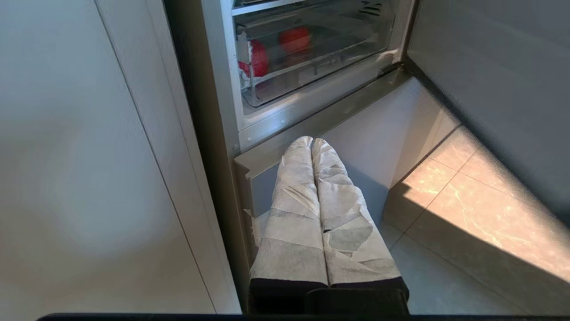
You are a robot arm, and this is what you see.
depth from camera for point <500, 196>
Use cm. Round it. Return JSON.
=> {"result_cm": 142}
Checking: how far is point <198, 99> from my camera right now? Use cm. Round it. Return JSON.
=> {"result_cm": 42}
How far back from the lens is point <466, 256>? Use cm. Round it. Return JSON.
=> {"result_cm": 118}
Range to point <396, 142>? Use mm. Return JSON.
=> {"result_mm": 864}
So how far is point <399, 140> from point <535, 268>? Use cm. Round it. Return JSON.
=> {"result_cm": 86}
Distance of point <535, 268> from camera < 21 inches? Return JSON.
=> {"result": false}
